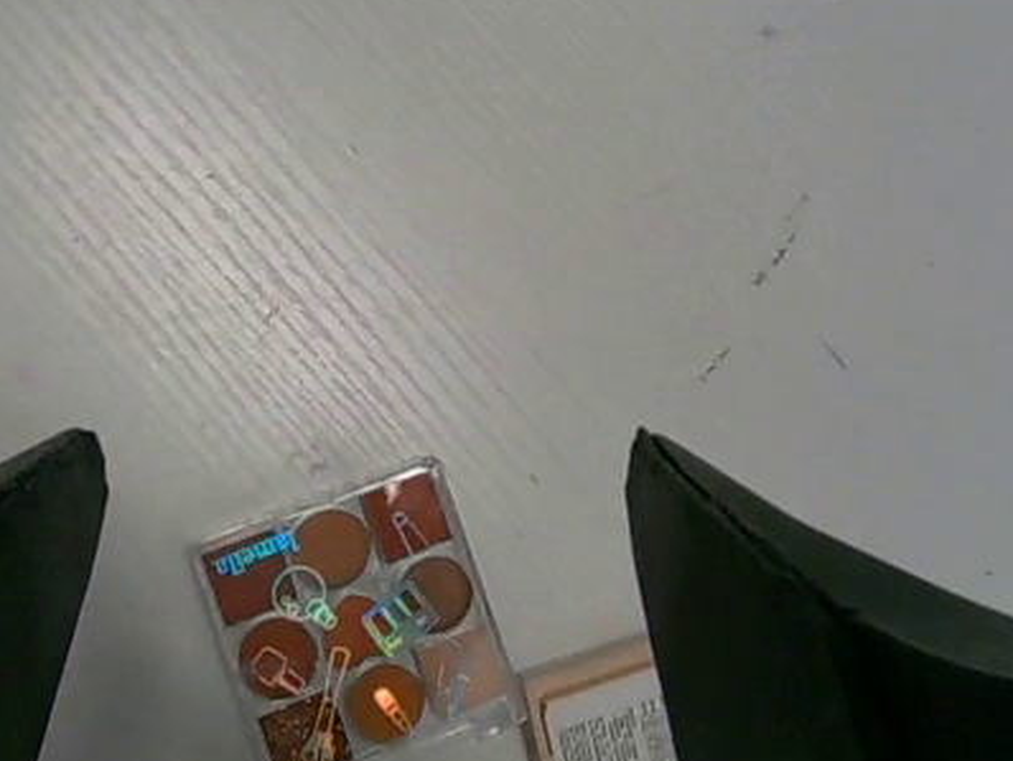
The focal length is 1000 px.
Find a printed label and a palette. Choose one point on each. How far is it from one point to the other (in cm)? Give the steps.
Printed label: at (612, 726), depth ≈ 25.5 cm
Palette: at (344, 599), depth ≈ 24.8 cm
Offset across the image ≈ 7.6 cm
Depth offset = 25.5 − 24.8 = 0.7 cm
Distance = √(offset across the image² + depth offset²) = √(7.6² + 0.7²) = 7.6 cm
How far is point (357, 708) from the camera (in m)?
0.25
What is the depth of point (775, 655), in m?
0.09
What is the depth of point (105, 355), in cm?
24.4
